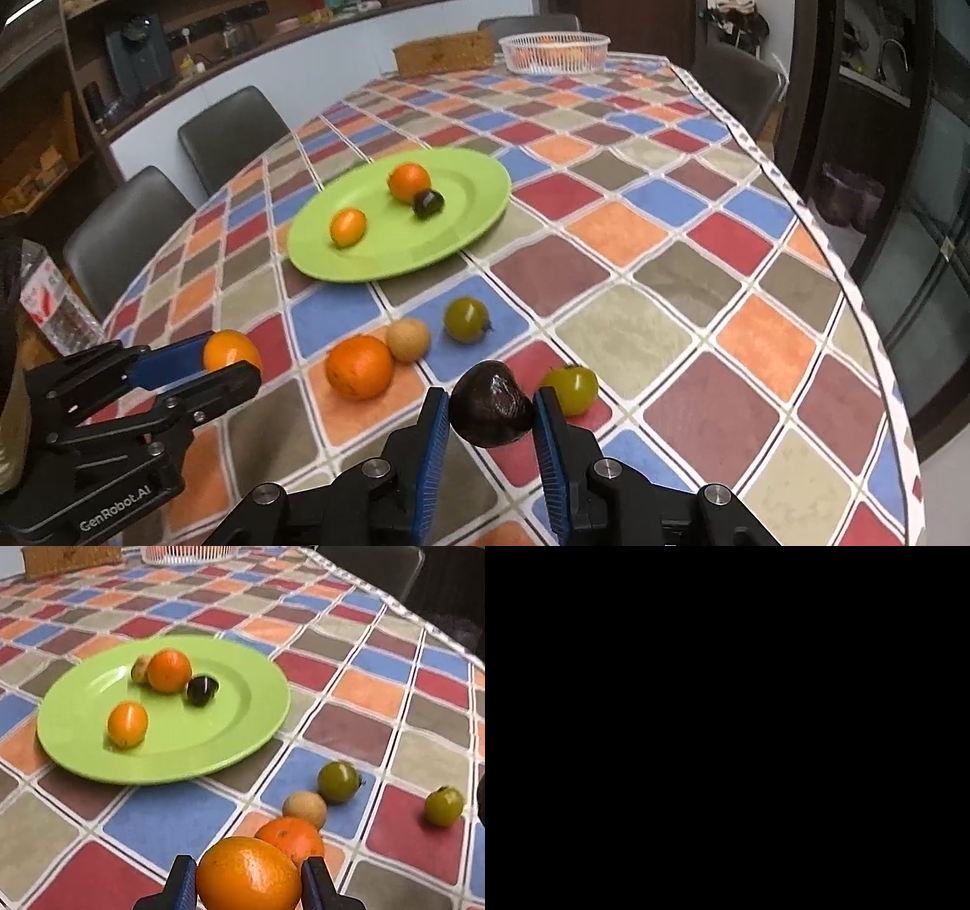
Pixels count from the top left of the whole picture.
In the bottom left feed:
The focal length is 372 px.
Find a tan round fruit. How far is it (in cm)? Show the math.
Position in the image: (305, 806)
Edge pixels: (285, 799), (326, 815)
Apparent size = sqrt((326 - 285)^2 + (815 - 799)^2) = 44 px
Real size ≈ 2.6 cm
Depth = focal length * real size / apparent size = 372 * 2.6 / 44 = 22.0 cm
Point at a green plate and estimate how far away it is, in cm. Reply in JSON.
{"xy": [84, 737], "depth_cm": 27.5}
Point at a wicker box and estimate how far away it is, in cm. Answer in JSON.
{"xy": [70, 550], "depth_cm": 71.2}
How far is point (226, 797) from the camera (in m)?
0.250
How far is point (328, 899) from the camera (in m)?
0.091
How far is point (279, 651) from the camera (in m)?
0.409
